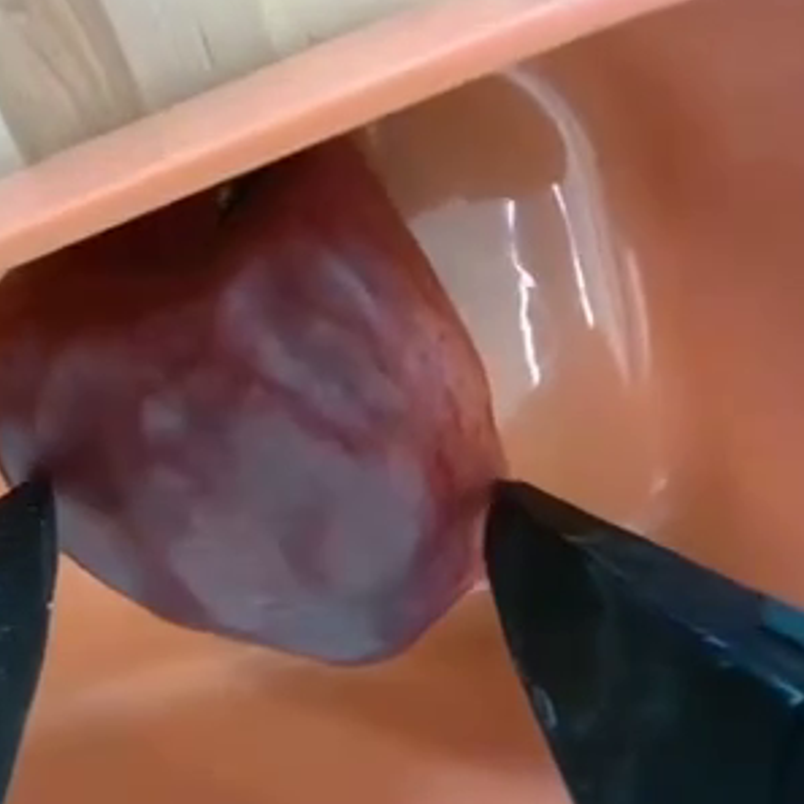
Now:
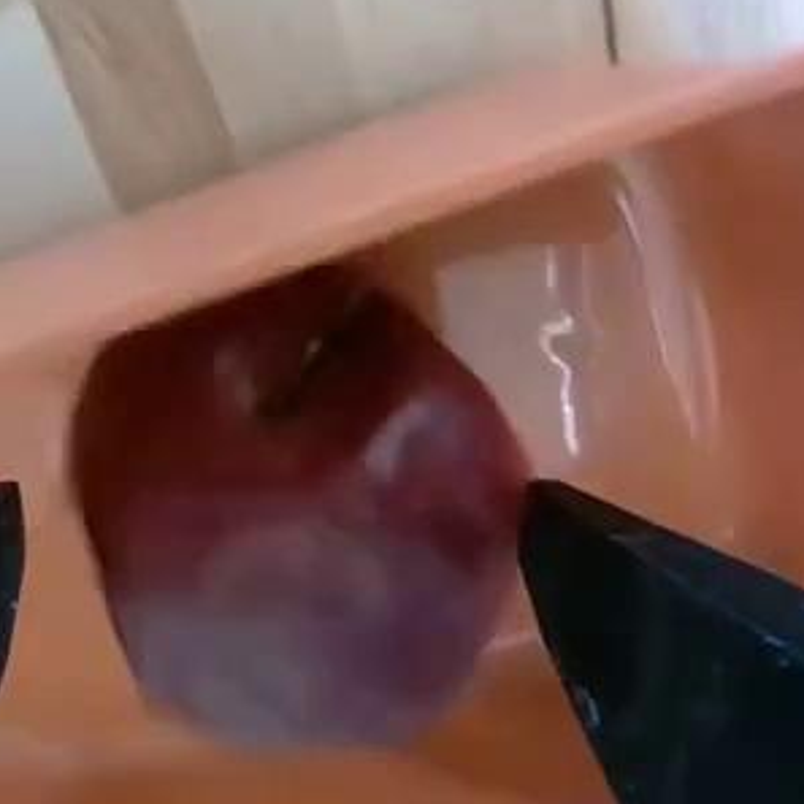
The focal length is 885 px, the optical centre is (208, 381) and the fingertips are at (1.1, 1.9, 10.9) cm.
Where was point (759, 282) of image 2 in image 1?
[685, 221]
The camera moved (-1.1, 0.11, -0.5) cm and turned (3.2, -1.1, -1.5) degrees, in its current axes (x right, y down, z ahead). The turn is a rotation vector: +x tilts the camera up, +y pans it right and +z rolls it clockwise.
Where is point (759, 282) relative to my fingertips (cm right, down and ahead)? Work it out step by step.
Match in image 1: (685, 221)
Lens distortion: small
Corrected for the turn = (685, 221) rotated by (-3.2, 1.1, 1.5) degrees = (707, 283)
Disparity in x = 707 - 759 = -52 px
Pixels from centre = 707 - 208 = 499 px
Depth = (focal length × move right - pixels from centre × move ahead) / disparity = (885 × (-1.1) - 499 × (-0.5)) / (-52) = (-973.5 - (-249.5)) / (-52) = -724 / (-52) = 13.9 cm
Right of the camera ≈ 8.8 cm
Down from the camera ≈ -1.6 cm
Offset = (right, down, depth) - fingertips = (8.8, -1.6, 13.9) - (1.1, 1.9, 10.9) = (7.7, -3.5, 3.0) cm
Between the fingers? no
